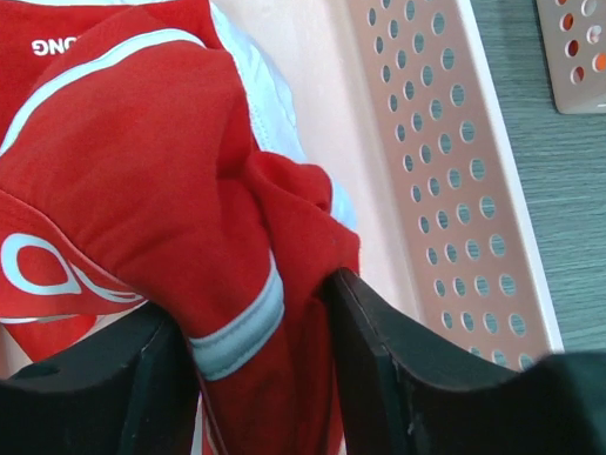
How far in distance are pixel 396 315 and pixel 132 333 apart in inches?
2.02

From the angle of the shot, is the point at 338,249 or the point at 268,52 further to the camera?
the point at 268,52

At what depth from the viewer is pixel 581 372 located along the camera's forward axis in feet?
0.114

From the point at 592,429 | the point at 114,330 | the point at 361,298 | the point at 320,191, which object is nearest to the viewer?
the point at 592,429

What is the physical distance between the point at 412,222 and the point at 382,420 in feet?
0.592

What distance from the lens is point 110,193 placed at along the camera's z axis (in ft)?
0.360

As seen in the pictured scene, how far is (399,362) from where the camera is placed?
0.256ft

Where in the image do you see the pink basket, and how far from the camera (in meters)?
[479,199], 0.198 meters

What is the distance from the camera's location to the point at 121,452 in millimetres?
65

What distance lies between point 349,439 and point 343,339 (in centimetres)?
2.1

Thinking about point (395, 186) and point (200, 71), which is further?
point (395, 186)

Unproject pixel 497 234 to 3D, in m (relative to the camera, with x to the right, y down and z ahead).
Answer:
(0.072, 0.003, 0.193)

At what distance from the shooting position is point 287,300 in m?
0.120

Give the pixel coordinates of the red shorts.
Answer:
[137,176]

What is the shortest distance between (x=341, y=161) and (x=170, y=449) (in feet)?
0.606

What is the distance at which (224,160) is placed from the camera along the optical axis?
0.121 m

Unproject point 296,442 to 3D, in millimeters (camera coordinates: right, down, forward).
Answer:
(-2, 50, 120)

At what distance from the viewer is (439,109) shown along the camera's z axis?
0.214 metres

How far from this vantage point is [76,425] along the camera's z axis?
0.169 ft
